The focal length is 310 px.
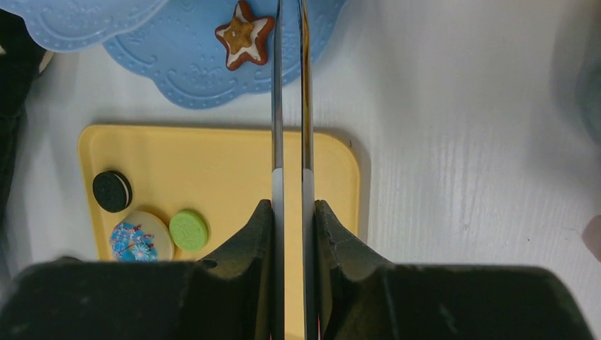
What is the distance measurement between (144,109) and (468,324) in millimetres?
330

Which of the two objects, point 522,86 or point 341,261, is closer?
point 341,261

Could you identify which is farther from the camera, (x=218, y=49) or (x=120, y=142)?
(x=120, y=142)

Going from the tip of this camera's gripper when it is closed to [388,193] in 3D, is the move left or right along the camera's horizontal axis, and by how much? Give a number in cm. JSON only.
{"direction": "right", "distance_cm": 7.1}

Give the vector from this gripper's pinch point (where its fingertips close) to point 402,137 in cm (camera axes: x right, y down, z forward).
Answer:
(7.8, -4.2, 7.6)

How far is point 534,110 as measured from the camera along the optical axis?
0.635 ft

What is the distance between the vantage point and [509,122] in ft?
0.66

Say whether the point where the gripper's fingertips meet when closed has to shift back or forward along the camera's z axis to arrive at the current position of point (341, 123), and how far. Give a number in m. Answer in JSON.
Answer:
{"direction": "forward", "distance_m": 0.089}

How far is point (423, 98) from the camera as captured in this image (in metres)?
0.21

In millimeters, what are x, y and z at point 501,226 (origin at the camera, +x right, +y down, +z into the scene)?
(144, 39, 216)

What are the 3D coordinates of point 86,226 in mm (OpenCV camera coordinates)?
(-265, 69, 378)

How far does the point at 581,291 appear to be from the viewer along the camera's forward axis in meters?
0.21

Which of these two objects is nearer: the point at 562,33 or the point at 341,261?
the point at 341,261

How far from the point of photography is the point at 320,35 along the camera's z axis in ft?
0.70

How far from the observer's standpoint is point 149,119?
304 mm

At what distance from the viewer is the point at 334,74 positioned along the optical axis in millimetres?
231

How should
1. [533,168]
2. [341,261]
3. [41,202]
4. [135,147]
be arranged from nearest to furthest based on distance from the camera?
[341,261] → [533,168] → [135,147] → [41,202]

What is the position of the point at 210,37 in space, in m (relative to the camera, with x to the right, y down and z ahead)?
(-0.074, -0.112, 0.256)

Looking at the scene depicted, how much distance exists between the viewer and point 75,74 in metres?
0.33

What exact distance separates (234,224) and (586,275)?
272mm

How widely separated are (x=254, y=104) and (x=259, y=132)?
0.02 meters

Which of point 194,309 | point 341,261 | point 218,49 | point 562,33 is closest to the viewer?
point 194,309

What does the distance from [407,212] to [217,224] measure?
0.18 metres

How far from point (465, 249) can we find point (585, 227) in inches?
2.87

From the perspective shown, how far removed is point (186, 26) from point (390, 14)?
16.9 cm

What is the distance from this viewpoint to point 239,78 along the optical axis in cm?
24.9

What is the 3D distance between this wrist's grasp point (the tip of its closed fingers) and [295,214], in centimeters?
12.2
